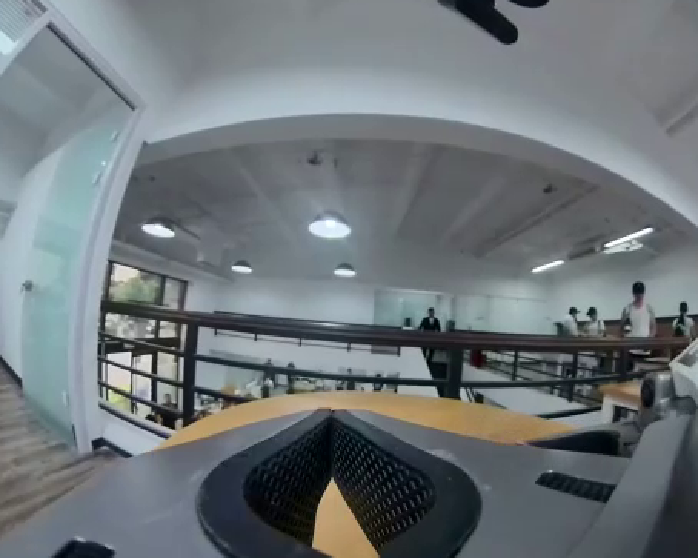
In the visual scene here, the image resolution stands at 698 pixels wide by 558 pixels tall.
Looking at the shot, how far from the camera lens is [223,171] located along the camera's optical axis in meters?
3.254

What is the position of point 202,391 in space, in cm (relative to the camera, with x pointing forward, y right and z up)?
(97.2, -74.9, -57.4)

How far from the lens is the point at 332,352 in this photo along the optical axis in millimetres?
6165

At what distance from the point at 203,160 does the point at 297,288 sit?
3890 millimetres

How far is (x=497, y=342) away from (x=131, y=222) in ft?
17.888

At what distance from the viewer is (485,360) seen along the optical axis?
492.5 cm

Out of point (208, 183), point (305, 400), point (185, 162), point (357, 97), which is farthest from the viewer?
point (208, 183)

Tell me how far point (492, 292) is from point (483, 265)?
77.8cm

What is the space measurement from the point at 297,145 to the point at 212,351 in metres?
6.201

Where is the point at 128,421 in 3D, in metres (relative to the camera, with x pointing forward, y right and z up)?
(0.937, -1.394, -0.900)

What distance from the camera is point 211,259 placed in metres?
4.132

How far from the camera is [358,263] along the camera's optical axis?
6.087 meters

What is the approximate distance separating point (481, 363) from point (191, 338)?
5737 millimetres

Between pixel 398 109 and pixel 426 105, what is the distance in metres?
0.176

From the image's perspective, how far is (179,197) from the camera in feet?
12.486

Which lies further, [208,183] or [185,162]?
[208,183]

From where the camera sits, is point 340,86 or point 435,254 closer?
point 340,86

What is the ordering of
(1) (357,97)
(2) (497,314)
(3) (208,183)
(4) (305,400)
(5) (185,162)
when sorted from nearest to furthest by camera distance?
(4) (305,400)
(1) (357,97)
(5) (185,162)
(3) (208,183)
(2) (497,314)

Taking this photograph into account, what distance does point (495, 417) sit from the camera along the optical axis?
576 millimetres

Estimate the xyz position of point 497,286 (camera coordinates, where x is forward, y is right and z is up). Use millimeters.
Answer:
(5803, 4013, -159)

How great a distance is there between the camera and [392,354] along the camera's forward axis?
6.114 meters

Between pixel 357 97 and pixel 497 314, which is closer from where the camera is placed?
pixel 357 97

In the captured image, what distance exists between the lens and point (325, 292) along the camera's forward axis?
240.99 inches
